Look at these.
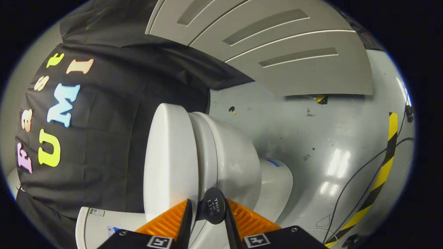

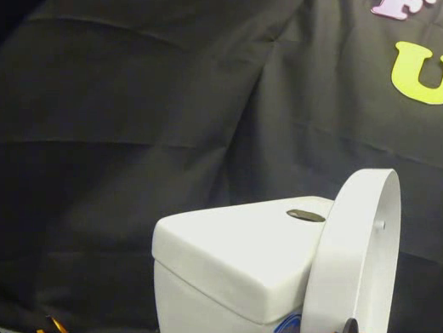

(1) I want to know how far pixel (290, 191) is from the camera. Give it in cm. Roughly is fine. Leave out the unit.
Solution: 106
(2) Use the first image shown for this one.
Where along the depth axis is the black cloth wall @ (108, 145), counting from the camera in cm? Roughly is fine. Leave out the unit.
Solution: 81
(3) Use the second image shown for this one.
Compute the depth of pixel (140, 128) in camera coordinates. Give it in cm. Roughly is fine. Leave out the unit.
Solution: 87
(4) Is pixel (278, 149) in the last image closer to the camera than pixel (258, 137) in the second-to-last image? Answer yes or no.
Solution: no
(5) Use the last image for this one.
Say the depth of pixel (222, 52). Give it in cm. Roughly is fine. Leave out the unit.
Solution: 99
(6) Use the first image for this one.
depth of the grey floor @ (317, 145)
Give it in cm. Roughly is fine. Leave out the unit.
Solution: 43
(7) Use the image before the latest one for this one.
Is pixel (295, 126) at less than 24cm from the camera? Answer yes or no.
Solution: no
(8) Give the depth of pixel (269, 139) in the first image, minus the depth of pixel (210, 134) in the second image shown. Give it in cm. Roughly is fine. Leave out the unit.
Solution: -45
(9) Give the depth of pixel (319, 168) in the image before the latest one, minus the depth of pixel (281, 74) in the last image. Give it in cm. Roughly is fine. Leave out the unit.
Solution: -73
